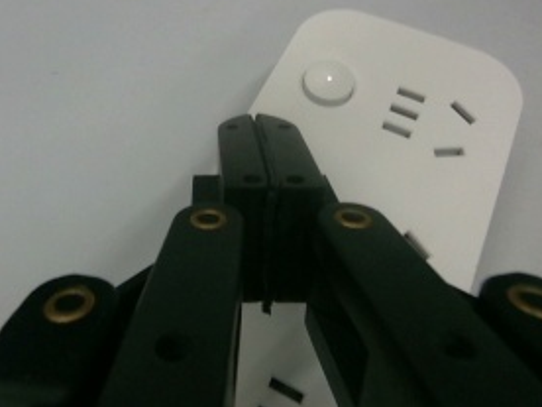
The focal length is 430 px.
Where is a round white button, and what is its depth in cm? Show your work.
Position in the image: (328, 81)
Opposite edges: (303, 83), (354, 83)
Size in pixels = 354 - 303 = 51 px
Real size ~ 1.5 cm
Depth = focal length * real size / size in pixels = 430 * 1.5 / 51 = 12.6 cm
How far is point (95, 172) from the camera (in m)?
0.150
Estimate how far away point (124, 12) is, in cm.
18.5
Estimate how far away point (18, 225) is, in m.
0.142
